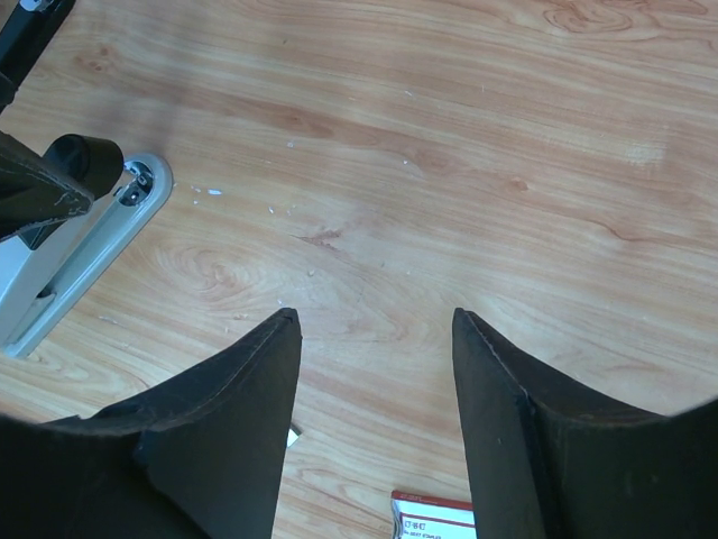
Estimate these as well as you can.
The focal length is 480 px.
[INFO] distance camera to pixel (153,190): 29.1 cm
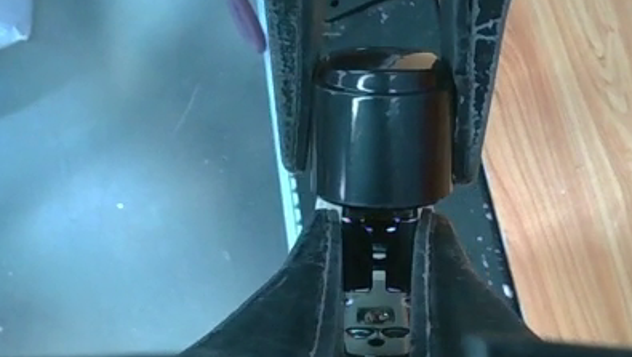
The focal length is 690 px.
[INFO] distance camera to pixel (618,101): 35.6 cm
